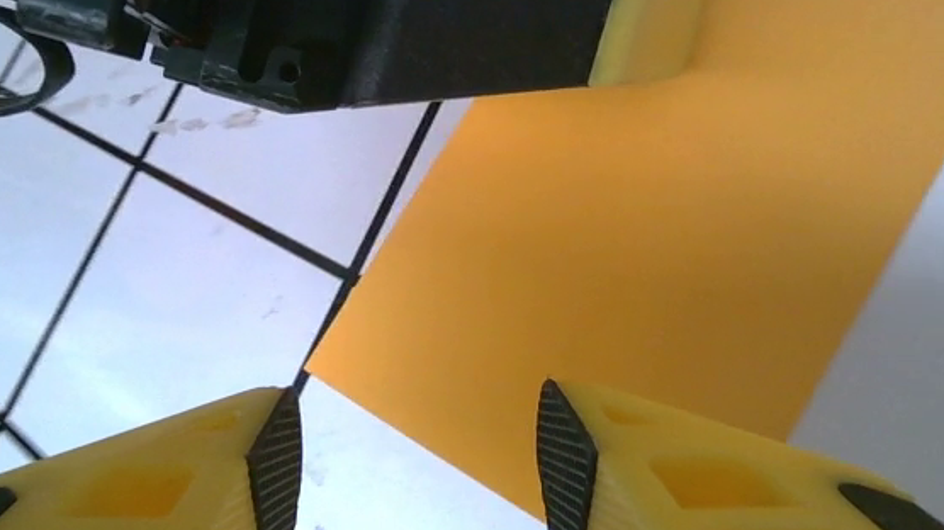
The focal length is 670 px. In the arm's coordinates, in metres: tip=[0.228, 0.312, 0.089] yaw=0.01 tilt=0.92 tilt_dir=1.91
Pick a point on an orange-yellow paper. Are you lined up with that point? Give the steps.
Orange-yellow paper: at (674, 242)
Where the gripper would land if lowered straight down: (538, 426)
Gap right in the picture ~ 0.034 m
Gap up in the picture ~ 0.041 m
Picture right, in the arm's axes = (cos(yaw), sin(yaw)) = (cos(0.01), sin(0.01)) = (1.000, 0.010)
Picture up, in the arm's axes = (-sin(yaw), cos(yaw)) = (-0.010, 1.000)
Move = gap right * picture right + gap up * picture up = 0.034 * (1.000, 0.010) + 0.041 * (-0.010, 1.000) = (0.034, 0.041) m
New position = tip + move = (0.228, 0.312) + (0.034, 0.041) = (0.262, 0.353) m
Length of the move = sqrt(0.034**2 + 0.041**2) = 0.053 m
Lined up (within 0.02 m)? 0.053 >= 0.02, so no
